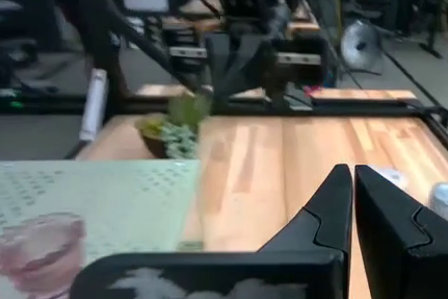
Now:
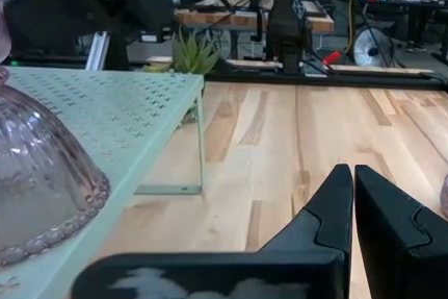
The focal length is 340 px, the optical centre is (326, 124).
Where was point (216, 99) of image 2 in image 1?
[210, 138]
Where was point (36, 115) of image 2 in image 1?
hidden
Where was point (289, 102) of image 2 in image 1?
[276, 139]
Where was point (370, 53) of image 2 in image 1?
[357, 47]
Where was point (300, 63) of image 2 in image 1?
[286, 97]
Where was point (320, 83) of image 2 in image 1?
[305, 114]
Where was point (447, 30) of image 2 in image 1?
[434, 20]
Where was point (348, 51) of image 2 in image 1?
[336, 45]
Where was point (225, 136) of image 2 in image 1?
[219, 184]
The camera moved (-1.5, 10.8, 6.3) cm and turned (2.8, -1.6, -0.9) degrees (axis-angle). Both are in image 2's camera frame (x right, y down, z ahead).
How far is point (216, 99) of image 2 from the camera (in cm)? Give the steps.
Match in image 1: (210, 138)
Lens distortion: small
Corrected for the turn = (210, 138) rotated by (-2.8, 1.6, 0.9) degrees = (220, 153)
Shift in y = 153 - 99 = 54 px
Pixels from centre = 153 - 124 = 29 px
Depth = (focal length · move down - pixels from centre · move ahead) / shift = (340 · 10.8 - 29 · 6.3) / 54 = (3672 - 182.7) / 54 = 3489.3 / 54 = 64.6 cm
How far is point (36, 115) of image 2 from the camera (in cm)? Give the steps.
Match in image 1: hidden, so can't triangulate
Estimated depth ≈ 13.5 cm
